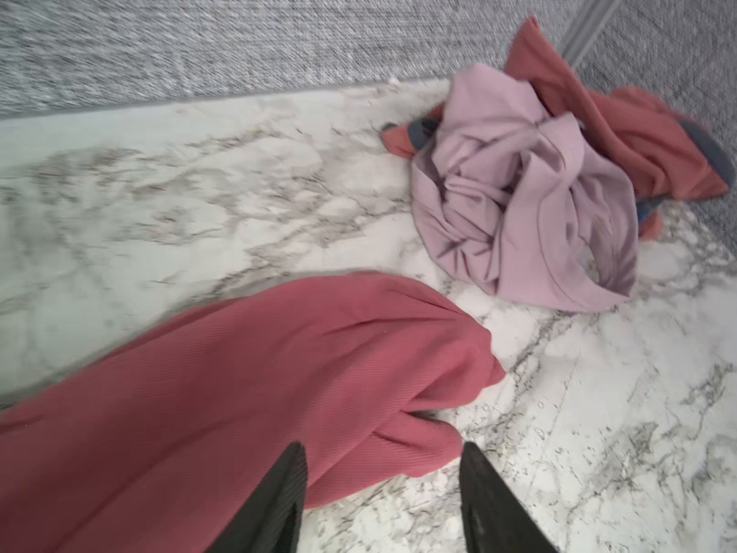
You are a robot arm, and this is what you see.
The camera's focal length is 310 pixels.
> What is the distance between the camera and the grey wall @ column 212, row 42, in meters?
Approximately 0.368 m.
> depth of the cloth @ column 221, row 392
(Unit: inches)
8.5 in from the camera.
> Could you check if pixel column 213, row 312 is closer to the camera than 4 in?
No
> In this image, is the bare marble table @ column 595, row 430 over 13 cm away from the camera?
Yes
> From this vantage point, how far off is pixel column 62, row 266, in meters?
Somewhere near 0.258 m.
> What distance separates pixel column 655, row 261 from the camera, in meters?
It's 0.375 m away.
